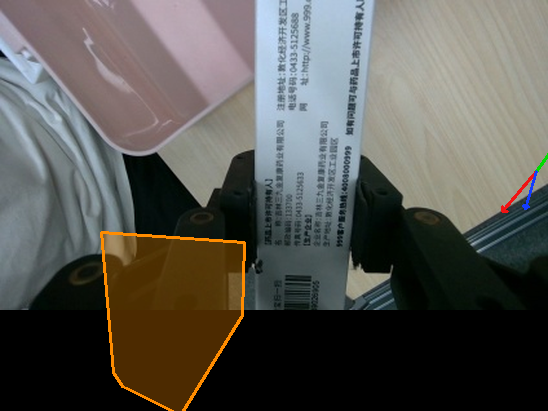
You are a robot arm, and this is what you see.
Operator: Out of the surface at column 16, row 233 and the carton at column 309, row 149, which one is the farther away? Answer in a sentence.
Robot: It's the surface at column 16, row 233.
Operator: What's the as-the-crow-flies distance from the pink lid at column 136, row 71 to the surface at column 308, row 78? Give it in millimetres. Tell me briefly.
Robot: Approximately 266 millimetres.
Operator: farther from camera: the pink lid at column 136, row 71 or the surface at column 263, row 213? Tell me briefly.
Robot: Looks like the pink lid at column 136, row 71.
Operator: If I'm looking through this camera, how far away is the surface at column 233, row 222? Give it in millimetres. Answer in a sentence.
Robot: It's 76 millimetres away.
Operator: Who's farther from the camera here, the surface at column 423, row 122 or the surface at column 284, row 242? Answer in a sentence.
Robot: My answer is the surface at column 423, row 122.
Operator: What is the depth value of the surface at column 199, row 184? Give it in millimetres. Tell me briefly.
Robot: 319 millimetres from the camera.
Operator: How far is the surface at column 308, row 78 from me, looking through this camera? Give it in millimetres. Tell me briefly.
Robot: Around 79 millimetres.
